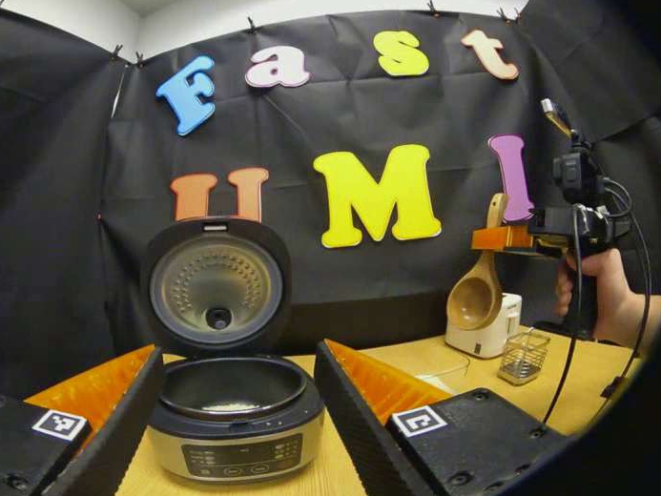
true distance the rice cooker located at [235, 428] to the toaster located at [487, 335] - 574 mm.
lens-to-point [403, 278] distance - 800 mm.
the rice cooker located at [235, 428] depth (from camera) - 232 mm.
